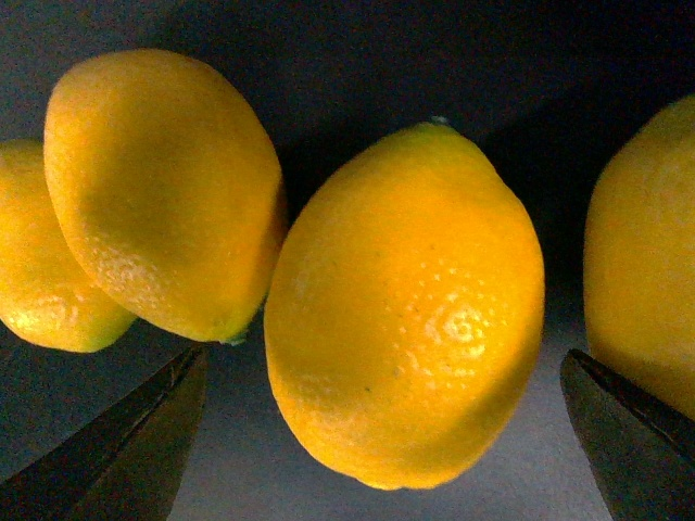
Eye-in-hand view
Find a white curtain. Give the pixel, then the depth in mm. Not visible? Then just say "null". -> null
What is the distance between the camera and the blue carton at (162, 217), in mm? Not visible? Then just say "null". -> null
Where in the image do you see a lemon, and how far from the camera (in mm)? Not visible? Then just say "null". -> (404, 304), 80 millimeters
